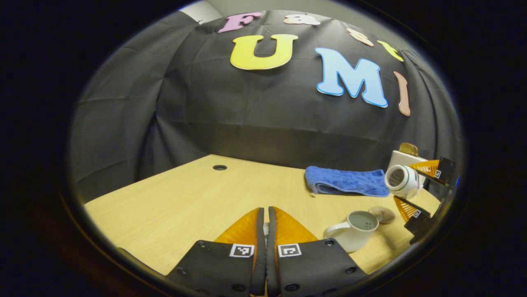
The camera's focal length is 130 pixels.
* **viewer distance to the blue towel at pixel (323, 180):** 36.6 cm.
